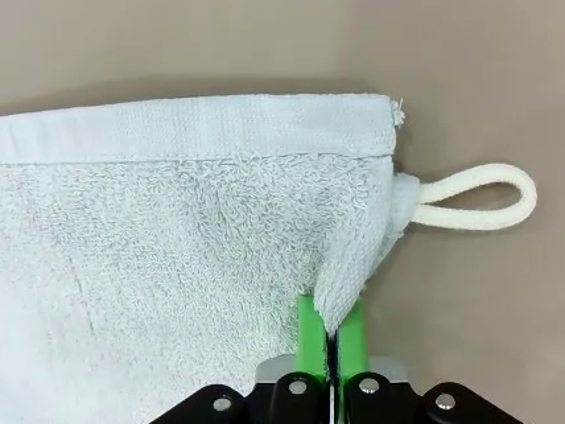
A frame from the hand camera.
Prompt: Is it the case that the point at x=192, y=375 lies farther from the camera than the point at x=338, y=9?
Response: yes

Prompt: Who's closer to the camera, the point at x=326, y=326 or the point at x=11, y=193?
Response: point at x=326, y=326

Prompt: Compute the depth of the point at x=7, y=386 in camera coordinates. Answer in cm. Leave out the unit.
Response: 19.8

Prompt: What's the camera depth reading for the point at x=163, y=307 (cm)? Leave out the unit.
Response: 15.6

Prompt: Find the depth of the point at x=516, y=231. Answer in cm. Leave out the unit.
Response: 13.8

